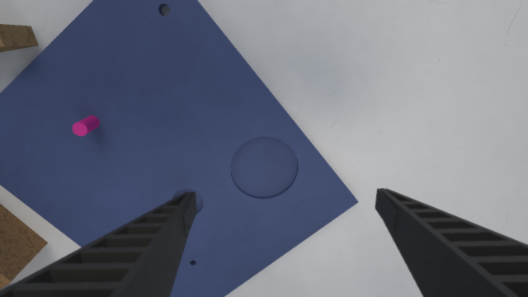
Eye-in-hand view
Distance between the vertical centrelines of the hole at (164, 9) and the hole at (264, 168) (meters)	0.12
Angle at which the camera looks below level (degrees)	70
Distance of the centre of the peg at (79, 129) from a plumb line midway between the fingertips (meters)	0.12
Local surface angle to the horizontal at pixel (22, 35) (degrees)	90
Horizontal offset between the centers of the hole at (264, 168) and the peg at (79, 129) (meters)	0.12
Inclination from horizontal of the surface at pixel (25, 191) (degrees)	0
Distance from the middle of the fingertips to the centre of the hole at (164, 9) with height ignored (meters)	0.11
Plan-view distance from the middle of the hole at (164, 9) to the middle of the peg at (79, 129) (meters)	0.09
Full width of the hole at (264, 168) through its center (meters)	0.05
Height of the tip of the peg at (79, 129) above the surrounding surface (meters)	0.02
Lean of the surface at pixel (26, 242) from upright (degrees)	0
